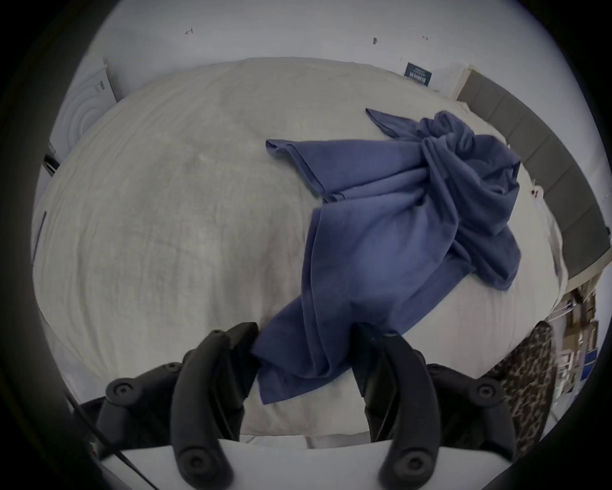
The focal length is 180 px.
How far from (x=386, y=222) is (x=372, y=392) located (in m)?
0.144

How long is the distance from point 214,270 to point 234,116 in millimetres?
216

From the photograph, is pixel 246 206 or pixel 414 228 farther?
pixel 414 228

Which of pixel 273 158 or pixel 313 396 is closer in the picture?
pixel 313 396

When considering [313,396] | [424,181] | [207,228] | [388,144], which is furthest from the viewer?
[424,181]

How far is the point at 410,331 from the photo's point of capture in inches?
5.20

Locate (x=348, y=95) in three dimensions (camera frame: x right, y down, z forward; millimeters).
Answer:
(82, -291, 265)

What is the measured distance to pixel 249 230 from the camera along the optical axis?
13.1 cm

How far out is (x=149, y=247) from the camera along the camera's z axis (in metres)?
0.116

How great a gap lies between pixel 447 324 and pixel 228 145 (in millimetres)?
288

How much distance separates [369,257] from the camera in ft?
0.474

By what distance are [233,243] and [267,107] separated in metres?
0.221

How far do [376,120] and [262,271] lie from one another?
0.889ft

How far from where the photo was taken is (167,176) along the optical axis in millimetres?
147

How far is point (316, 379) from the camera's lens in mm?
111

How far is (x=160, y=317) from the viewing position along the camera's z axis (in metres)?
0.097

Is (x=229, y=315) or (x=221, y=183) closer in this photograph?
(x=229, y=315)

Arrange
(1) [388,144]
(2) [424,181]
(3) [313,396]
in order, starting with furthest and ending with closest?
1. (2) [424,181]
2. (1) [388,144]
3. (3) [313,396]

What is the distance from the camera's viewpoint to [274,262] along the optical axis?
0.124 m

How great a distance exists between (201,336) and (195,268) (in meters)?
0.049

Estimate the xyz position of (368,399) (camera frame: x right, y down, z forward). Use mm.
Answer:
(38, 94, 79)

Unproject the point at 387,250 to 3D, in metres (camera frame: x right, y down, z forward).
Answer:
(0.074, 0.005, 0.154)

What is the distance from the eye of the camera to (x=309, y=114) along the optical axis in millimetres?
211
